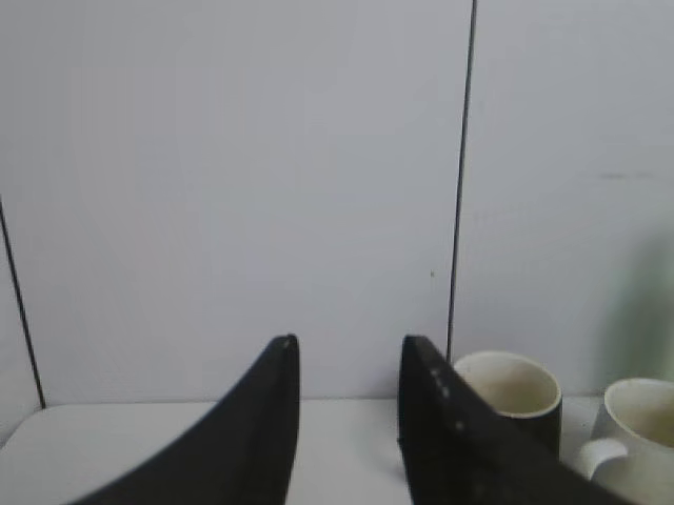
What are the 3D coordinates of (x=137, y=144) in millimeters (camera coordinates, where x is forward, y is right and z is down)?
(423, -162, -73)

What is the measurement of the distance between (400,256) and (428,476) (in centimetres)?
37.9

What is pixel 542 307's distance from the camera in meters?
0.495

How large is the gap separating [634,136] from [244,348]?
392 millimetres

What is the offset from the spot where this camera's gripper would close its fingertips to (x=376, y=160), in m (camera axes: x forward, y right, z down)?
(0.316, 0.031, -0.098)

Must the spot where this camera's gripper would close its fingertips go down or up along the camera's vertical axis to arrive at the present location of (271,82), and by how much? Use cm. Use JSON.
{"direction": "up", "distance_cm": 15.6}

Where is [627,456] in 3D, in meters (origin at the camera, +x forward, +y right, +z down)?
(0.350, 0.195, 0.148)

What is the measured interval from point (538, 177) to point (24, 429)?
51.0cm

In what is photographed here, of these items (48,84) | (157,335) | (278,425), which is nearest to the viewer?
(278,425)

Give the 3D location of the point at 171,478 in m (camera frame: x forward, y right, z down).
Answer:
(0.066, -0.021, 0.031)

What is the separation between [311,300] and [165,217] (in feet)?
0.485

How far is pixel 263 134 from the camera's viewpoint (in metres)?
0.424

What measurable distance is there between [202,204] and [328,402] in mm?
227

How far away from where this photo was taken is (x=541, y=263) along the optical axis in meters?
0.478

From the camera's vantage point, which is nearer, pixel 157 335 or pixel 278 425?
pixel 278 425

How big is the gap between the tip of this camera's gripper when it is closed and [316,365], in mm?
393

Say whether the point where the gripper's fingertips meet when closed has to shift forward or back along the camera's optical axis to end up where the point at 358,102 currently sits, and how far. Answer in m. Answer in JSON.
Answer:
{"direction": "forward", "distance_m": 0.299}

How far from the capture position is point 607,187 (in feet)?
1.496

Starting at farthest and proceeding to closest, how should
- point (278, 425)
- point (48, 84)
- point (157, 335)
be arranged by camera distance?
1. point (157, 335)
2. point (48, 84)
3. point (278, 425)

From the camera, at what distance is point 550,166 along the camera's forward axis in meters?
0.447

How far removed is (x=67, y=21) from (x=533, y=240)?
16.55 inches

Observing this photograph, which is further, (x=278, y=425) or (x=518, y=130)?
(x=518, y=130)

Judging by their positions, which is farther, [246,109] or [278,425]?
[246,109]

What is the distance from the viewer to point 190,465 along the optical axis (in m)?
0.069

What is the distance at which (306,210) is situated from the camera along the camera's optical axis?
1.470 ft

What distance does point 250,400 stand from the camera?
88mm

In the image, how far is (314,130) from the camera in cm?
42.5
